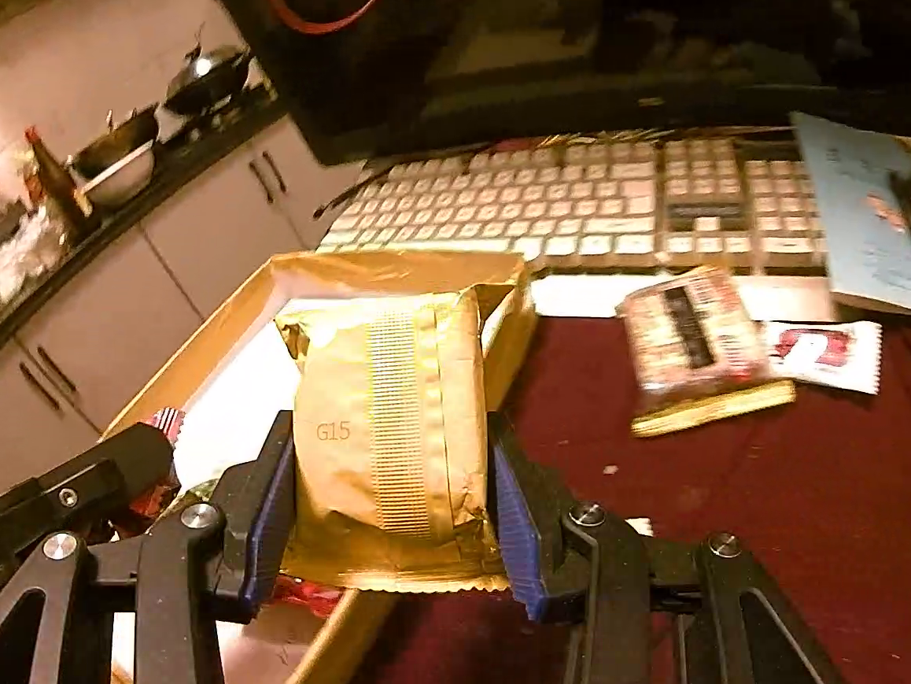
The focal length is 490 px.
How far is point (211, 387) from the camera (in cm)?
35.6
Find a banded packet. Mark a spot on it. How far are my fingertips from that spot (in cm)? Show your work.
Where the fingertips would meet: at (392, 433), depth ~ 12.9 cm
Banded packet: at (391, 394), depth ~ 10.4 cm
Forward = object depth - fingertip depth = 10.4 - 12.9 = -2.5 cm
Right of the fingertips ~ 0.0 cm
Down from the fingertips ~ -1.6 cm
Total distance = sqrt(forward**2 + right**2 + down**2) = sqrt((-2.5)**2 + 0.0**2 + (-1.6)**2) = 3.0 cm
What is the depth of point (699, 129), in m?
0.31
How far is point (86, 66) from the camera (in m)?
1.24
